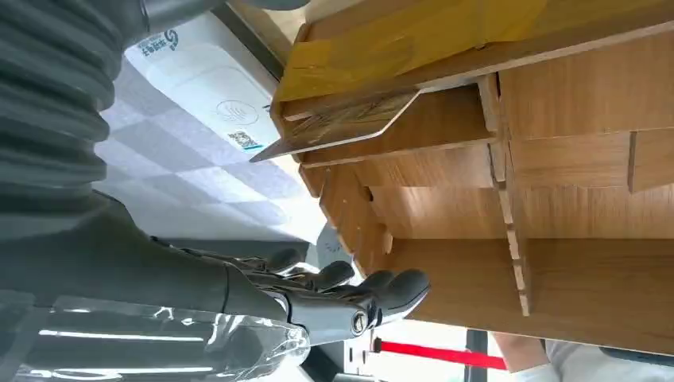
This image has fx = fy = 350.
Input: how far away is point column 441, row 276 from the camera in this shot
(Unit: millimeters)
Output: Its depth is about 247mm.
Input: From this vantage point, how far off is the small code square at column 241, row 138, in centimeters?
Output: About 28.2cm from the camera.
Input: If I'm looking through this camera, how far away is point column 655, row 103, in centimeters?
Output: 12.6cm from the camera.
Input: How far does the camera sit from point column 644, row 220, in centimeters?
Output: Somewhere near 18.9cm.
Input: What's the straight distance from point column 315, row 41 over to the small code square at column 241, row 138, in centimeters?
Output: My estimate is 12.2cm.
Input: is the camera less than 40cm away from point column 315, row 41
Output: yes
